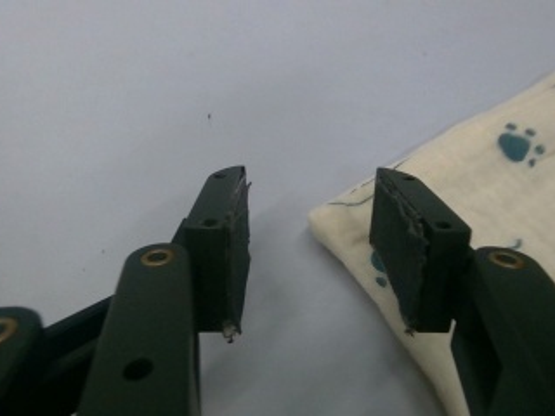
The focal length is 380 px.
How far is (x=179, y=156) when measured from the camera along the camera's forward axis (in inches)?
5.37

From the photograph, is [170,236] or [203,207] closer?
[203,207]

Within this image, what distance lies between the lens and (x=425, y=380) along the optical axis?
0.326 feet

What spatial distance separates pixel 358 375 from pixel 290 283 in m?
0.03

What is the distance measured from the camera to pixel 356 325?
108 millimetres

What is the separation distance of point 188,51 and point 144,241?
0.09 meters

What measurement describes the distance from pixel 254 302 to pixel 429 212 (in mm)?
58

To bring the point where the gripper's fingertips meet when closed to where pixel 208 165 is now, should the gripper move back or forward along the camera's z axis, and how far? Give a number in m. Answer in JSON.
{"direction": "forward", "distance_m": 0.023}

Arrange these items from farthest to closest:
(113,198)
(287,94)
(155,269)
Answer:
1. (287,94)
2. (113,198)
3. (155,269)

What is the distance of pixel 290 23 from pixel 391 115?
67 millimetres

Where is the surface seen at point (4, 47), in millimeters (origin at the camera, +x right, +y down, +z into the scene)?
(-119, -70, 165)

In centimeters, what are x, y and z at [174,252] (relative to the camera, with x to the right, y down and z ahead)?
(-2.1, 0.9, 7.6)

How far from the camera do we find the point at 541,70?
0.16 m

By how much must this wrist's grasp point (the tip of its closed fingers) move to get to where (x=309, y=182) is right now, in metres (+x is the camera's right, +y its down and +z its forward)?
(-0.001, -0.011, 0.019)

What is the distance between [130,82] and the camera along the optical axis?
154 mm

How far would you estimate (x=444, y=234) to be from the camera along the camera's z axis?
0.07m

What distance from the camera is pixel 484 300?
0.06 m

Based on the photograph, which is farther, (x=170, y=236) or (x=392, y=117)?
(x=392, y=117)

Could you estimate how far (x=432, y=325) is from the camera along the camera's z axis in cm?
7.6

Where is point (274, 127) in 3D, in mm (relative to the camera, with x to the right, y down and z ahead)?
(-1, -30, 143)

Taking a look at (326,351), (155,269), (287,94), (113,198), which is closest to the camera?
(155,269)

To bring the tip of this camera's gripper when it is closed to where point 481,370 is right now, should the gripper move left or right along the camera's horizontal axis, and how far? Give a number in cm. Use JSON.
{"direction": "right", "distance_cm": 2.2}

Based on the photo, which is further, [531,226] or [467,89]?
[467,89]

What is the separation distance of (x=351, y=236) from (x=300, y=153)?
0.04 meters

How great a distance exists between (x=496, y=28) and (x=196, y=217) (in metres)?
0.17

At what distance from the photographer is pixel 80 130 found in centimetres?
14.3

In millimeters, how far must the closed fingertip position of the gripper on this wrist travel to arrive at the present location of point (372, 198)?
19
